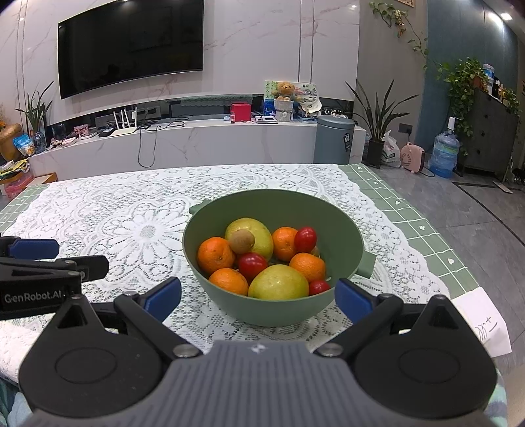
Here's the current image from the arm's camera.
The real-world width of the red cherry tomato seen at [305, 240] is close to 2.8 cm.
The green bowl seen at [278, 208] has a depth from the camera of 34.8 cm.
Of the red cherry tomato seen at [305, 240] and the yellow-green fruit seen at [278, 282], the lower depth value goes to the yellow-green fruit.
